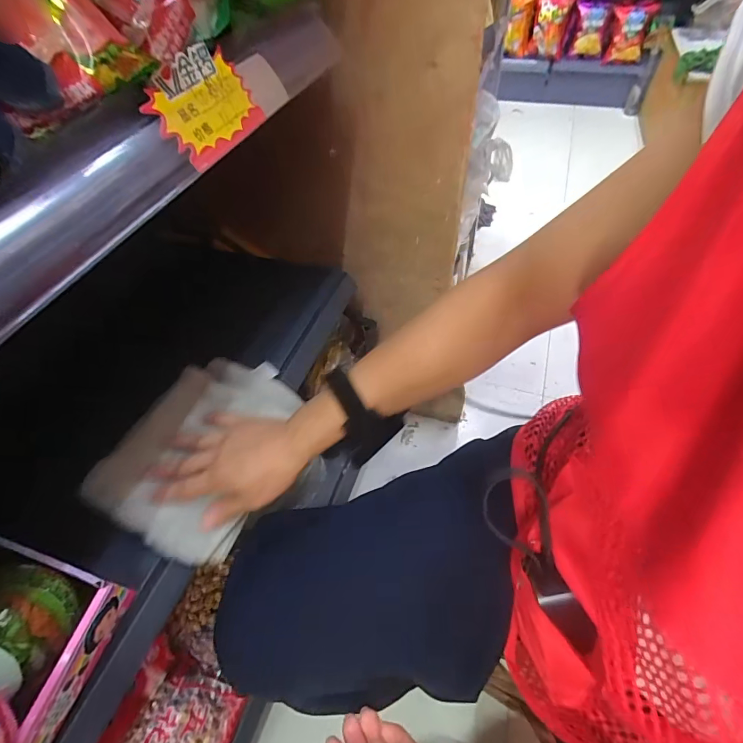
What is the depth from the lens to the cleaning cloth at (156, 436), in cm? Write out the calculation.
Opposite edges: (266, 363), (141, 537)
Physical size across the line of sight ≈ 22.7 cm
Size in the image = √((266 - 141)² + (537 - 363)²) = 214 px
Focal length ≈ 410 px
Distance from the camera = focal length · physical size / size in the image = 410 · 22.7 / 214 = 43.5 cm
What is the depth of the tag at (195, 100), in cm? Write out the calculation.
Opposite edges: (167, 65), (236, 145)
Physical size across the line of sight ≈ 7.0 cm
Size in the image = √((236 - 167)² + (145 - 65)²) = 106 px
Distance from the camera = focal length · physical size / size in the image = 410 · 7.0 / 106 = 27.1 cm
